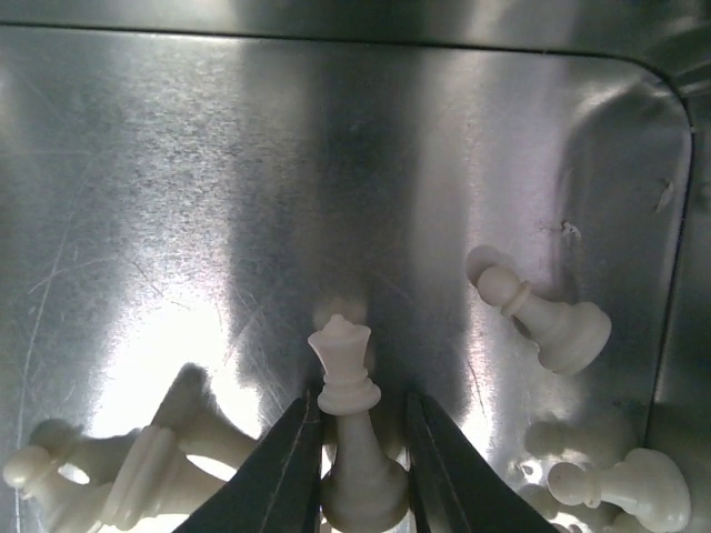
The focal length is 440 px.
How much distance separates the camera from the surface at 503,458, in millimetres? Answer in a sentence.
The distance from the camera to the surface at 503,458 is 98 mm.

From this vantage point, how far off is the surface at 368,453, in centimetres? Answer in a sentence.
The z-distance from the camera to the surface at 368,453 is 9 cm.

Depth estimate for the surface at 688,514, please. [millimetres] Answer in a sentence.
The distance from the camera to the surface at 688,514 is 83 mm.

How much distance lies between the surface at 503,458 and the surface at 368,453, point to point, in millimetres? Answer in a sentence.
Going straight from the surface at 503,458 to the surface at 368,453 covers 34 mm.

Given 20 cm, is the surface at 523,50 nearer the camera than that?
yep

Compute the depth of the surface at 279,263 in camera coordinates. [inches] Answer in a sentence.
The surface at 279,263 is at a depth of 4 in.

